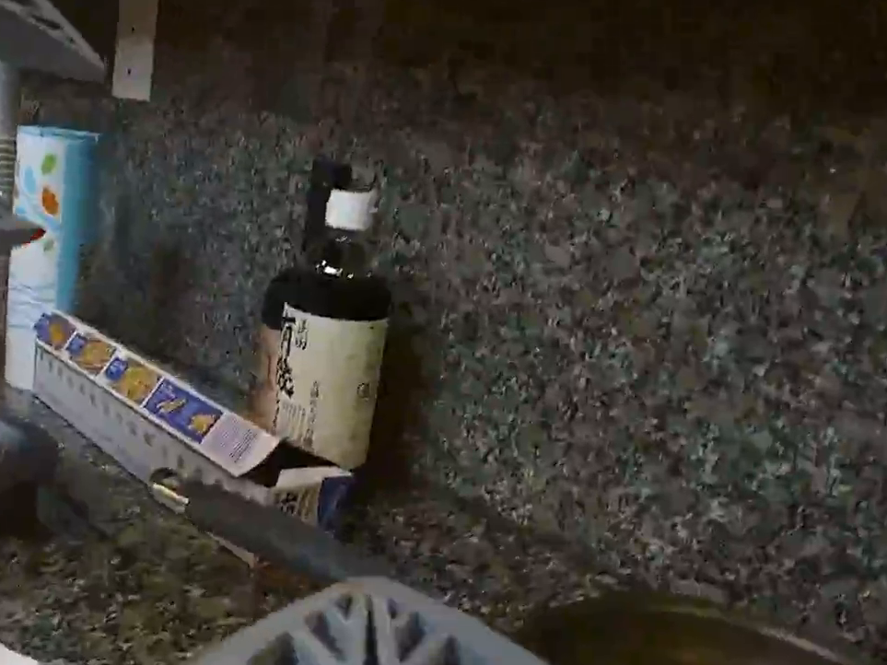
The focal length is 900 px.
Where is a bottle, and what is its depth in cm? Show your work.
Location: (339, 307)
Edge pixels: (281, 317), (386, 331)
Apparent size = sqrt((386 - 281)**2 + (331 - 317)**2) = 106 px
True size ~ 6.7 cm
Depth = focal length * true size / apparent size = 900 * 6.7 / 106 = 56.9 cm
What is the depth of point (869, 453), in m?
0.44
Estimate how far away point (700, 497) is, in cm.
51.0
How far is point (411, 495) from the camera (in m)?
0.63
